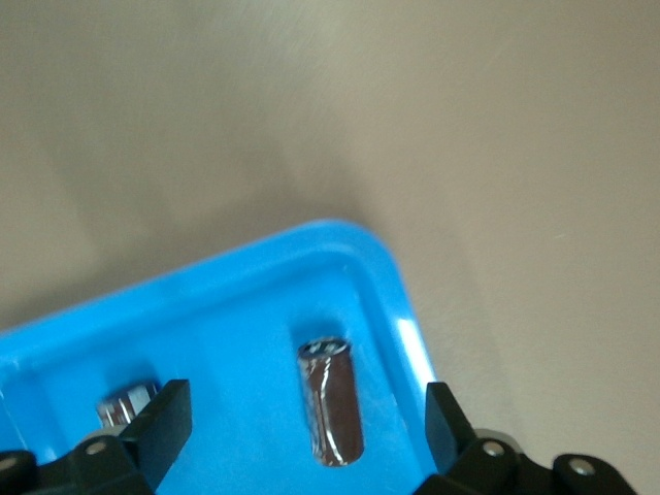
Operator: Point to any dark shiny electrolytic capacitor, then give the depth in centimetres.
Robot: 332,403, 20.9 centimetres
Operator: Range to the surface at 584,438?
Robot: 24.2 centimetres
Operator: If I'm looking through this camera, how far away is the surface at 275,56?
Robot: 21.3 centimetres
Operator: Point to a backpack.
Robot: I can't see the backpack here.
